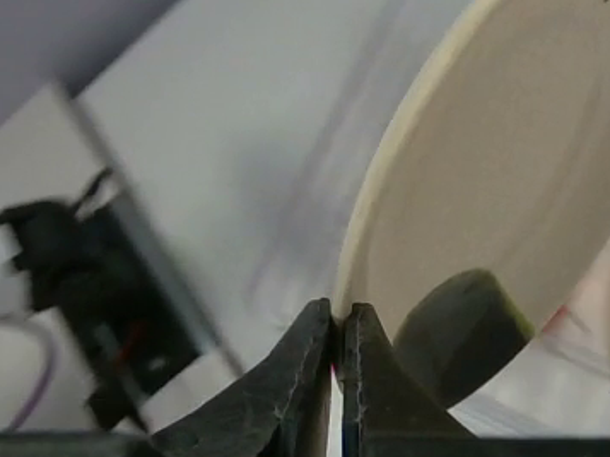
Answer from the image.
| range to the cream plate located at <540, 117> (centimetres) | 17.6 |
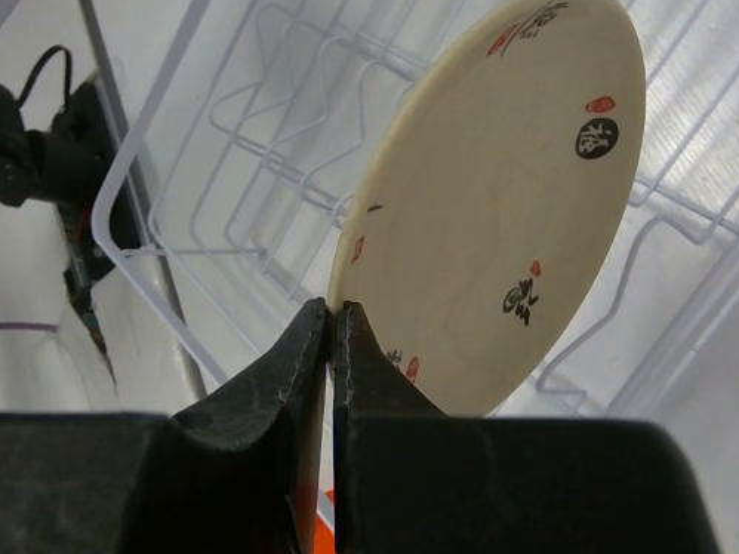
| range to the cream plate located at <507, 202> (centimetres) | 18.3 |
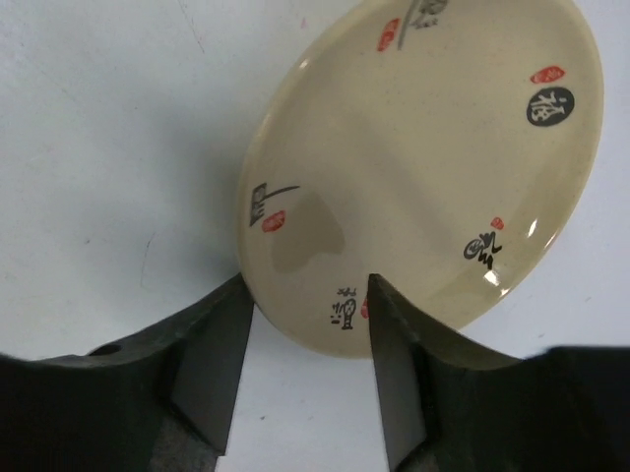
| range to the table located at <98, 147> (centimetres) | 10.6 |
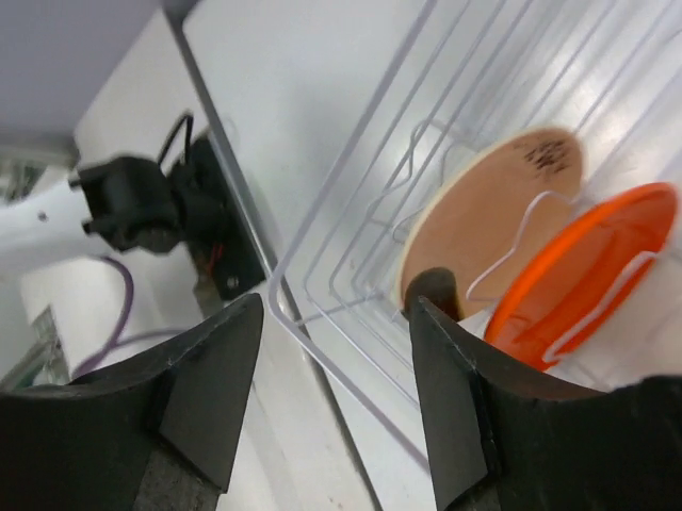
| range to the surface at <338, 492> (centimetres) | 42.3 |
